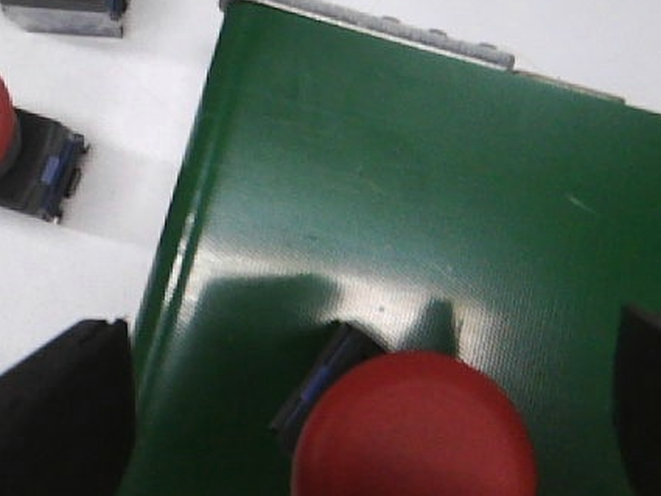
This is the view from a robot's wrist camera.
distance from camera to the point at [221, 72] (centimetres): 20.2
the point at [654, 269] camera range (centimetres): 20.2
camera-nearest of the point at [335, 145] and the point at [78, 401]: point at [78, 401]
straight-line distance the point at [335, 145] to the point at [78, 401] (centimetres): 11.6
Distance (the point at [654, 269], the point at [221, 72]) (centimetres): 12.7
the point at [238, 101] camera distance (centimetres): 20.0
